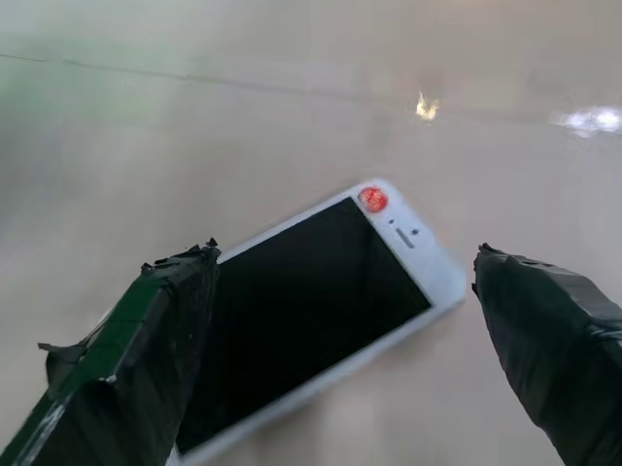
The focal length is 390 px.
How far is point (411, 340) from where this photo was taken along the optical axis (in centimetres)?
12.7

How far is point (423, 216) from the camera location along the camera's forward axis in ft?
0.491

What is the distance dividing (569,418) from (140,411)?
0.070 metres

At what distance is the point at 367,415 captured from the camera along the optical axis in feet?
0.383

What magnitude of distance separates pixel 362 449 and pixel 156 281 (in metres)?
0.081

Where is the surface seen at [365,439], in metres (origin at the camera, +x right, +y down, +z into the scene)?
(0.018, 0.061, 0.113)

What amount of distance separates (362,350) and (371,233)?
0.147 ft

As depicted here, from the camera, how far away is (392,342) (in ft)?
0.416

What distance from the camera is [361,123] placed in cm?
17.5

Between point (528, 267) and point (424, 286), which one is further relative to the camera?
point (424, 286)

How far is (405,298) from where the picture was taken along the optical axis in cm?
13.4

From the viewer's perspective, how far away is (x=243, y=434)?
117 mm

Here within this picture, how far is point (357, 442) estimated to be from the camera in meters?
0.113

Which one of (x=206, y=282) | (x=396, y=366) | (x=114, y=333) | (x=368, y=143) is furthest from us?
(x=368, y=143)

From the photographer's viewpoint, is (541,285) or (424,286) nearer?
(541,285)

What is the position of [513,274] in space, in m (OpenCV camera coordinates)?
(0.044, 0.009, 0.081)

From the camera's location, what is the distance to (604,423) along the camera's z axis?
0.059 metres

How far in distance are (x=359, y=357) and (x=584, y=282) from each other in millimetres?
72

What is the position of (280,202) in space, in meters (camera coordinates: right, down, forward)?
(-0.011, -0.013, 0.159)

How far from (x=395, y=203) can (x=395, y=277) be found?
32 mm

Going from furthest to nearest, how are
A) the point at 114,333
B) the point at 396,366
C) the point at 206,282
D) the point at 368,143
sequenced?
1. the point at 368,143
2. the point at 396,366
3. the point at 206,282
4. the point at 114,333

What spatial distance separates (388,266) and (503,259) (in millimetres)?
56
